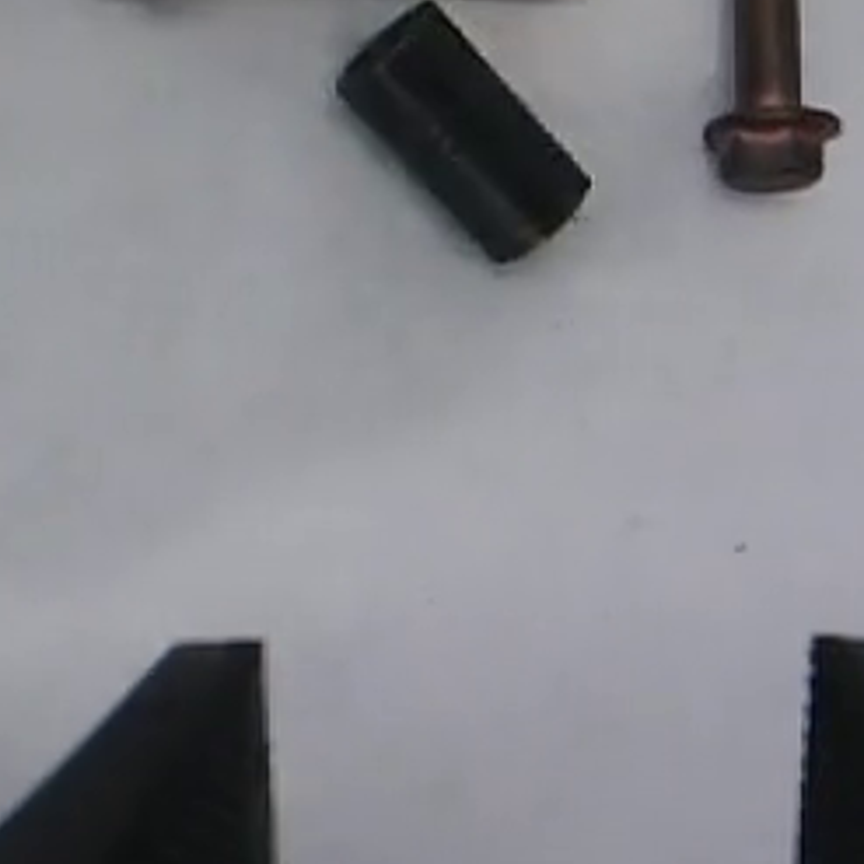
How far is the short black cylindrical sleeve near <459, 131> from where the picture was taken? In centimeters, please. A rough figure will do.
22
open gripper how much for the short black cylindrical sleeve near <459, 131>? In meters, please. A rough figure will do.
0.02
